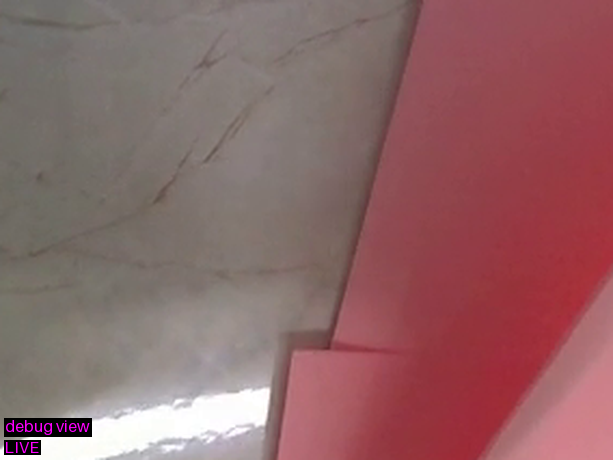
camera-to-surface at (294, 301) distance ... 0.127 meters
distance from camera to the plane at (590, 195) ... 0.141 meters
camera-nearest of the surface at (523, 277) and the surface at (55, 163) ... the surface at (55, 163)
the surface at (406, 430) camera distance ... 0.139 meters
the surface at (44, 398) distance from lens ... 0.117 meters
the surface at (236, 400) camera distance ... 0.127 meters
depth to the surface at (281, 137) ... 0.120 meters
